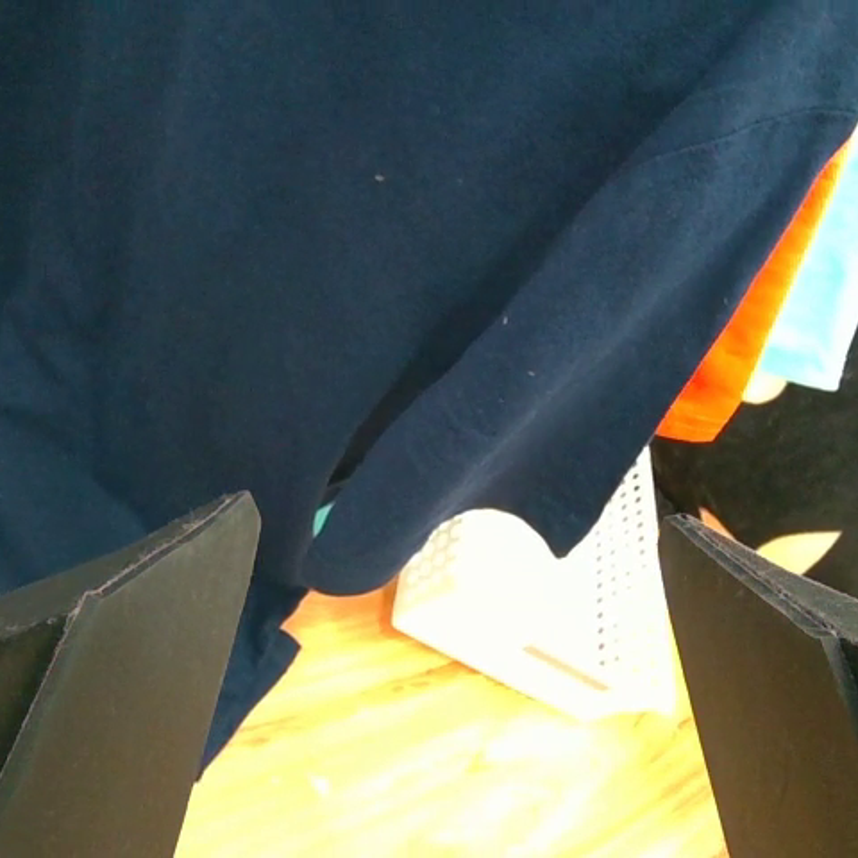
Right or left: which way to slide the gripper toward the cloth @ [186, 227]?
left
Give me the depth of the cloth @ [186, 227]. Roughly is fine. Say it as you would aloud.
twenty-eight centimetres
